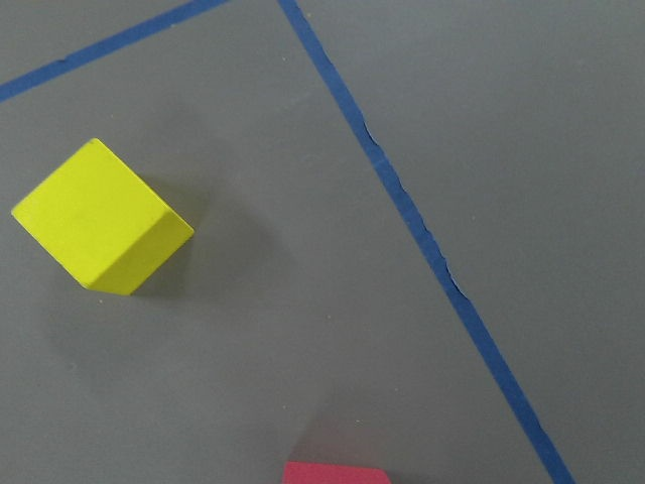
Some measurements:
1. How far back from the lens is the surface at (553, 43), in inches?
11.3 in.
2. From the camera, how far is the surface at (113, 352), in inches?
9.7 in.
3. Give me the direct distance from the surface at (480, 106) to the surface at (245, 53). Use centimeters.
14.3 cm.
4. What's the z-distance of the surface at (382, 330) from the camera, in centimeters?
25.4 cm.
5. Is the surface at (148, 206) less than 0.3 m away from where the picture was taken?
Yes.
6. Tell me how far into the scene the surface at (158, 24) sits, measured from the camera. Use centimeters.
27.8 cm.
